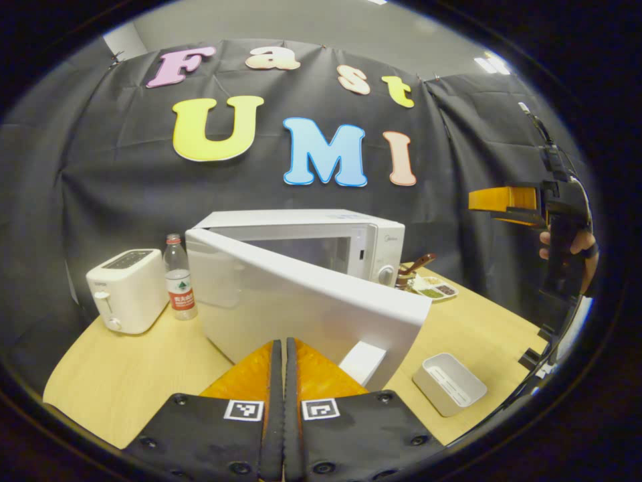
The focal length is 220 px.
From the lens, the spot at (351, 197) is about 87.4 centimetres away.
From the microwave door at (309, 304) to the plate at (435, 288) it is 70.5 centimetres.
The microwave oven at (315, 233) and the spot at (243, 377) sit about 34.0 centimetres from each other.
